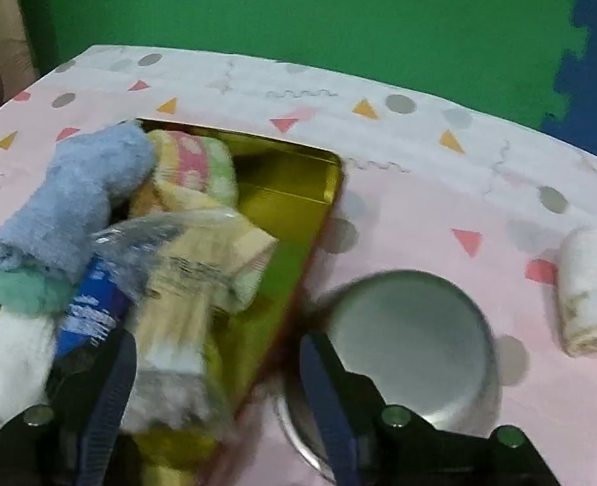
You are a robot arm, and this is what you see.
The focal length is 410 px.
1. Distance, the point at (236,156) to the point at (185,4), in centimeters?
approx. 29.5cm
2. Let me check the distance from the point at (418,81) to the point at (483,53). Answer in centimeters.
approx. 7.9cm
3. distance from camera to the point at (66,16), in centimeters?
approx. 51.0cm
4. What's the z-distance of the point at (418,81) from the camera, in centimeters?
approx. 39.0cm
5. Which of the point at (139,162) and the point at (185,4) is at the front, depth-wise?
the point at (139,162)
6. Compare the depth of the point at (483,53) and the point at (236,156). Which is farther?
the point at (483,53)
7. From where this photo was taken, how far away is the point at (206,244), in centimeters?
approx. 20.1cm
